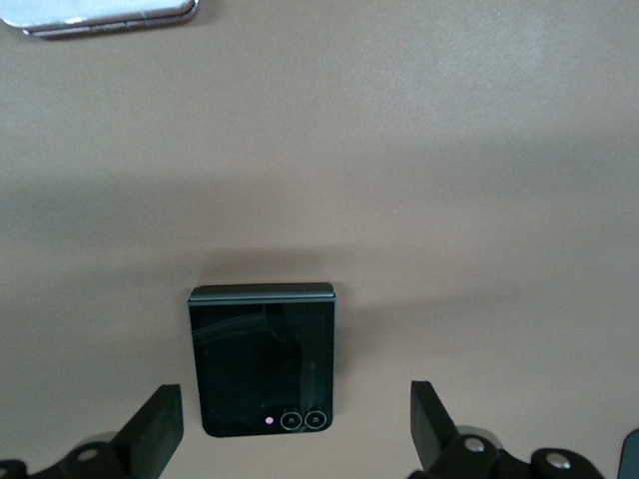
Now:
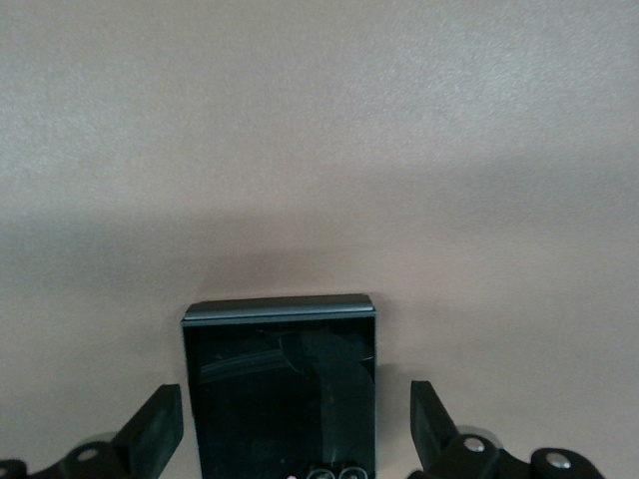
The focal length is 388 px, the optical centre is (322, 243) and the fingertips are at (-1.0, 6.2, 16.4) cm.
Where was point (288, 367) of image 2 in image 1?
[269, 332]
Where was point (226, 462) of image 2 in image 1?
[219, 406]
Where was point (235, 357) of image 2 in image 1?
[226, 320]
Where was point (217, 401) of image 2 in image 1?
[214, 361]
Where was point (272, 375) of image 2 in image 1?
[256, 342]
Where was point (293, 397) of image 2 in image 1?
[271, 358]
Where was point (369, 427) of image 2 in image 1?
[329, 380]
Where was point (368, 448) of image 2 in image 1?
[327, 396]
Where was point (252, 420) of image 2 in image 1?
[240, 375]
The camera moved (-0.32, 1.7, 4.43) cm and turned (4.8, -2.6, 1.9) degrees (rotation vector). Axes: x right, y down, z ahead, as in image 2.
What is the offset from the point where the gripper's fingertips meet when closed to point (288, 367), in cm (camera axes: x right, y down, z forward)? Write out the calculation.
In image 1: (269, 332)
Lens distortion: small
Without the rotation = (269, 332) rotated by (-4.8, 2.6, -1.9) degrees = (289, 368)
Parallax in x = 289 - 288 = 1 px, too small to triangulate
Depth ~ 14.6 cm
Right of the camera = (x - centre x) * depth / focal length = (288 - 322) * 14.6 / 388 = -1.3 cm
Down from the camera = (y - centre y) * depth / focal length = (367 - 243) * 14.6 / 388 = 4.7 cm
Offset = (right, down, depth) - fingertips = (-1.3, 4.7, 14.6) - (-1.0, 6.2, 16.4) = (-0.3, -1.5, -1.8) cm
Between the fingers? maybe
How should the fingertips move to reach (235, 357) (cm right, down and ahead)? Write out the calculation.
In image 1: (226, 320)
Lens distortion: small, but the point shifts too little to triangulate reliably
Depth ~ 14.4 cm
Right of the camera = (x - centre x) * depth / focal length = (235 - 322) * 14.4 / 388 = -3.2 cm
Down from the camera = (y - centre y) * depth / focal length = (357 - 243) * 14.4 / 388 = 4.2 cm
Offset = (right, down, depth) - fingertips = (-3.2, 4.2, 14.4) - (-1.0, 6.2, 16.4) = (-2.2, -2.0, -2.0) cm
Between the fingers? no
